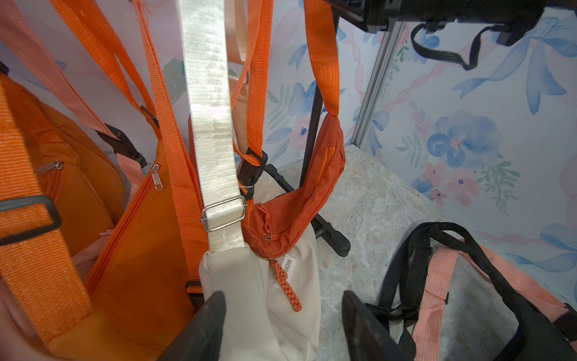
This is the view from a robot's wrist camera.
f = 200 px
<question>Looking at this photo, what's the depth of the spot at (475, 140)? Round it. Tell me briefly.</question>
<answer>Looks like 0.50 m.</answer>
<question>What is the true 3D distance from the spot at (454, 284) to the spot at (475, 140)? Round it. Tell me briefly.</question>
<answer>They're about 0.33 m apart.</answer>
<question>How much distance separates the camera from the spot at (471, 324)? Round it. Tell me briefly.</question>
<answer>0.36 m or so.</answer>
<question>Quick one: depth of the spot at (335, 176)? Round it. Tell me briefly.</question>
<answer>0.34 m or so.</answer>
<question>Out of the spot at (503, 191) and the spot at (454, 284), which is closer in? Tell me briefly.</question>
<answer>The closer one is the spot at (454, 284).</answer>
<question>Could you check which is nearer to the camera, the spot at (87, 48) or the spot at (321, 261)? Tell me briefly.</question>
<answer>It looks like the spot at (87, 48) is nearer.</answer>
